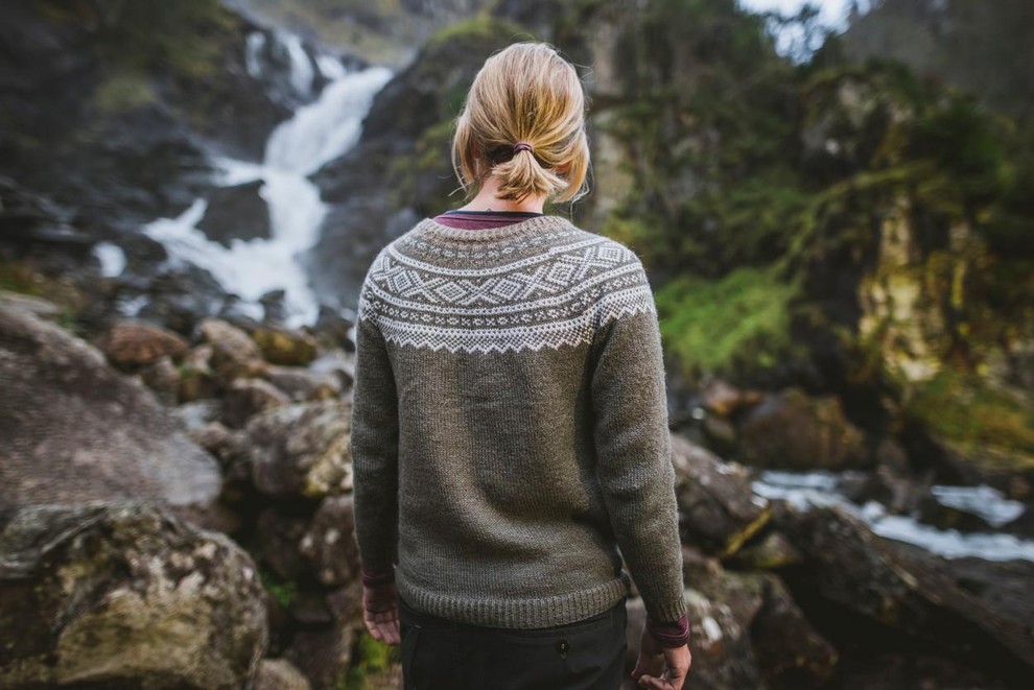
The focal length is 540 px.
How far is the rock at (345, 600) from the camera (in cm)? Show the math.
Opposite edges: (351, 582), (351, 621)
Actual size ≈ 21.3 cm
Size in the image = 621 − 582 = 39 px
Distance = focal length × actual size ÷ size in the image = 540 × 21.3 ÷ 39 = 294.9 cm
